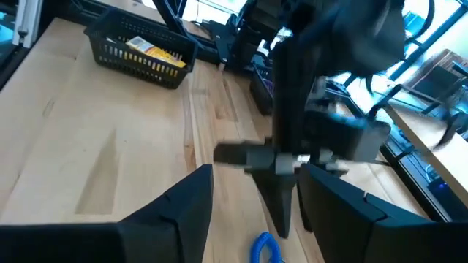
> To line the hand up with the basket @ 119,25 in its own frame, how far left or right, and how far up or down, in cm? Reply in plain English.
In the end effector's frame, pointing the fingers straight at the basket @ 119,25 calls for a shift of 22.2 centimeters left and 8.4 centimeters up.
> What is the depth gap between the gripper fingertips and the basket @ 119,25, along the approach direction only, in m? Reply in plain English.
Measured along the approach axis, the fingertips are short of the basket @ 119,25 by 0.357 meters.
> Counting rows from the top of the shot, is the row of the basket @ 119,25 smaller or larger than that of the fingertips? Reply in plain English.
The row number is smaller for the basket @ 119,25.
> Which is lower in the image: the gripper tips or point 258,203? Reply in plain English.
In the image, point 258,203 appears lower than the gripper tips.
